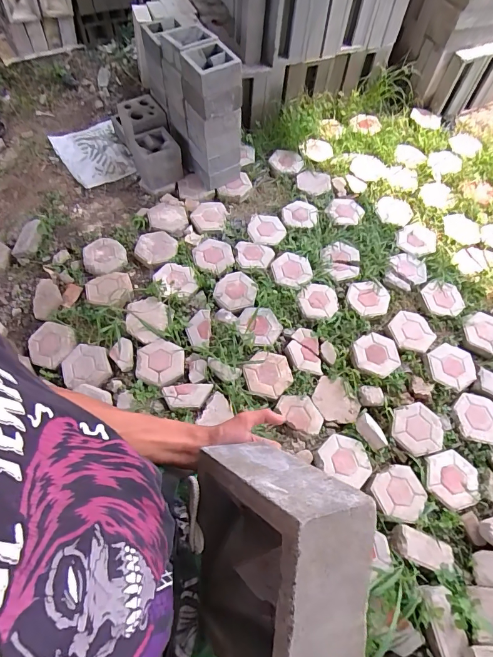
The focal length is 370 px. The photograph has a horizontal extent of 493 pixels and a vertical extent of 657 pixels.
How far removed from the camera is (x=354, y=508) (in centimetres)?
34.0

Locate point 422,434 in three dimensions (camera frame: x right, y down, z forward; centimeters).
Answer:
(69.6, 41.9, 145.8)

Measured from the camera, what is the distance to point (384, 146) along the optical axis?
2.126 m

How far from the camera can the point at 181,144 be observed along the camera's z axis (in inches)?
75.82

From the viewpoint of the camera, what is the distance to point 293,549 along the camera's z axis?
0.311 m

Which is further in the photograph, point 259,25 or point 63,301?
point 259,25

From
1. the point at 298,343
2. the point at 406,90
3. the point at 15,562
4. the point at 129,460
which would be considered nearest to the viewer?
the point at 15,562

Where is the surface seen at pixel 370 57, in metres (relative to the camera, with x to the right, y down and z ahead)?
(0.735, -1.610, 2.195)

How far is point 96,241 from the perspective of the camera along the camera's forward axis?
1719 mm

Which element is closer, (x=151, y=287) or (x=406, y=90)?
(x=151, y=287)

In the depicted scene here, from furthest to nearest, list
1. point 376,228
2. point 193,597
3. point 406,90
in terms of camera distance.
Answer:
point 406,90 → point 376,228 → point 193,597

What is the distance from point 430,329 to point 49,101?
7.889ft

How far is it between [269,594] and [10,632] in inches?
10.18

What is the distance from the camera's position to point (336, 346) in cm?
162.1

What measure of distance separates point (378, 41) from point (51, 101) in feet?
6.296

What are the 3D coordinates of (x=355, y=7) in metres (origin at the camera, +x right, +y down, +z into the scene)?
(0.583, -1.724, 1.983)

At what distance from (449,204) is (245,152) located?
3.733ft

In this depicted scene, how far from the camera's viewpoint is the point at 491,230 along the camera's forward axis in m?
1.900

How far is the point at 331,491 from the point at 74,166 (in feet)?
7.251

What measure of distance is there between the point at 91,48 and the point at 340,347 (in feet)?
7.621

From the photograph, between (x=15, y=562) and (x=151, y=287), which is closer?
(x=15, y=562)

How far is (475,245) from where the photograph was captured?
187.4cm

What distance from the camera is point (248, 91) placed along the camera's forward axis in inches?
80.91
